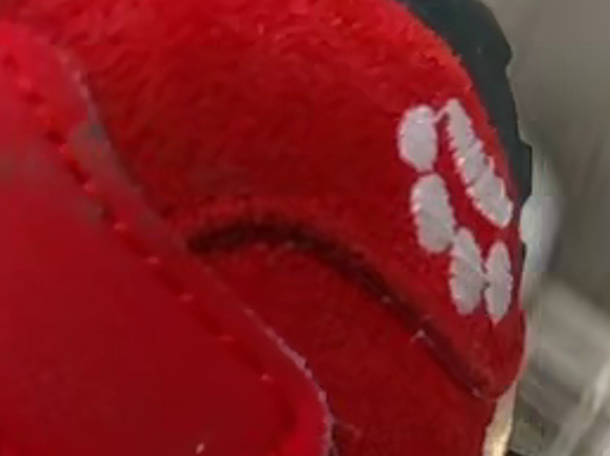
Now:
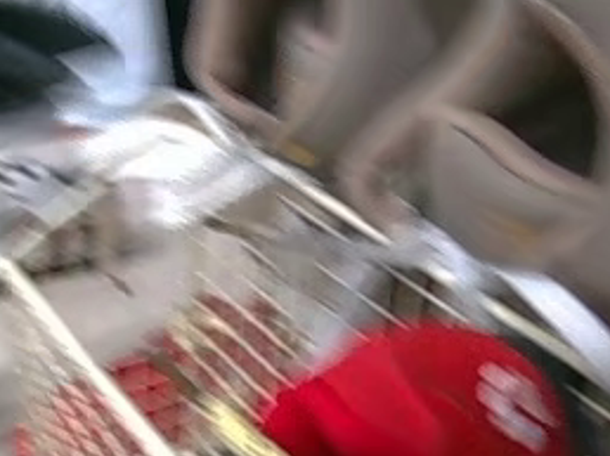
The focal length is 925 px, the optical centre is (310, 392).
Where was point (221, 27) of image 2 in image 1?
out of view
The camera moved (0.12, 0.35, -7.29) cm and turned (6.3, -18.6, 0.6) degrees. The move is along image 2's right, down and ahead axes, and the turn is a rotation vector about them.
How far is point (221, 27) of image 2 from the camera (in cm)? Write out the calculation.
In image 1: out of view, so can't triangulate
Depth ≈ 27.1 cm
